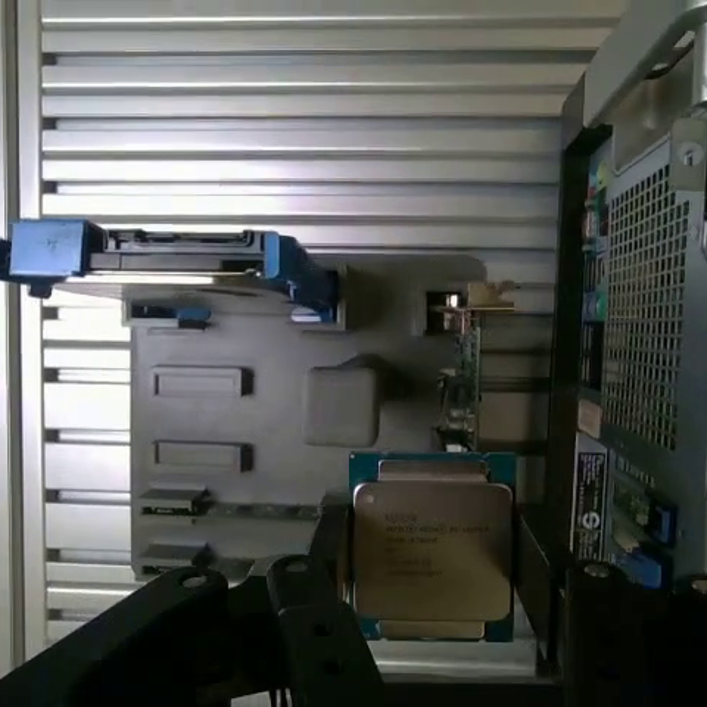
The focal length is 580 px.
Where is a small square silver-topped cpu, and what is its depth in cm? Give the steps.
Position in the image: (432, 541)
Endpoints: (432, 482), (432, 620)
Apparent size = 620 - 482 = 138 px
Real size ≈ 3.2 cm
Depth = focal length × real size / apparent size = 580 × 3.2 / 138 = 13.4 cm
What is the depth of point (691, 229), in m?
0.20
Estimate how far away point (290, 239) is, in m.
0.20
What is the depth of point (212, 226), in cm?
36.3
